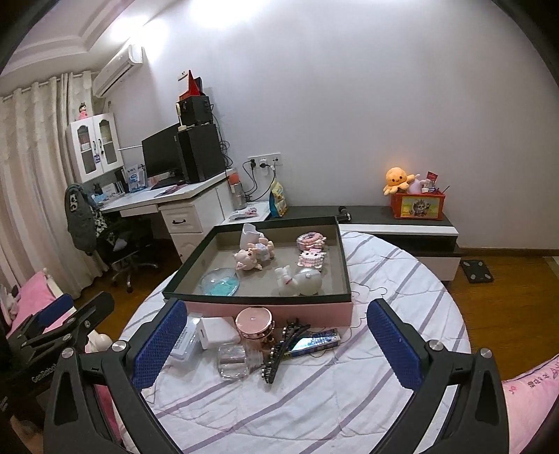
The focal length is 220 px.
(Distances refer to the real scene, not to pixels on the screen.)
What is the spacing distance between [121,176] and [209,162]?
1.517 m

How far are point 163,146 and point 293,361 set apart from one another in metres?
1.769

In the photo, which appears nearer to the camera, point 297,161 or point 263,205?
point 297,161

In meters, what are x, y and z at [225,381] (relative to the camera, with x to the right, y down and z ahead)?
(-0.060, 0.173, 0.216)

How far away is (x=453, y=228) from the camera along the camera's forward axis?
91.6 cm

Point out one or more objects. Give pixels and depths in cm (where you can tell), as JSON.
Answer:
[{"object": "blue packet", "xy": [316, 342], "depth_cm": 24.1}, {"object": "black hair clip", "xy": [280, 349], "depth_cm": 23.4}, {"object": "clear bottle", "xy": [234, 360]}, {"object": "white charger", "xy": [217, 332], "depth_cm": 25.7}, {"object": "rose-gold jar", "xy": [254, 323], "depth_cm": 24.3}, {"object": "pig doll", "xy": [250, 260], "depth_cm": 39.5}]

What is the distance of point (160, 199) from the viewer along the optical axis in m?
1.205

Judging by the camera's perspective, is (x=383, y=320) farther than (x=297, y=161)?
No

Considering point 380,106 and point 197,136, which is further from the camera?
point 197,136

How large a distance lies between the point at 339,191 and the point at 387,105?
67.8cm

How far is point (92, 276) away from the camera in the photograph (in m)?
1.806

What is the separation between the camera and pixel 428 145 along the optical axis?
101.4 cm

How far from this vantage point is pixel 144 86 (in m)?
1.373

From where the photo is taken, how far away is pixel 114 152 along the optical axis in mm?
1784

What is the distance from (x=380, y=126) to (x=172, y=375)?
1.455m

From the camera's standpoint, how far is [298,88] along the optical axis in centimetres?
111.6

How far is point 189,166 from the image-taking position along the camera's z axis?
4.130 ft

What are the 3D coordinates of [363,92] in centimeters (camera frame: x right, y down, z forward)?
(53.6, -89.5, 100.4)
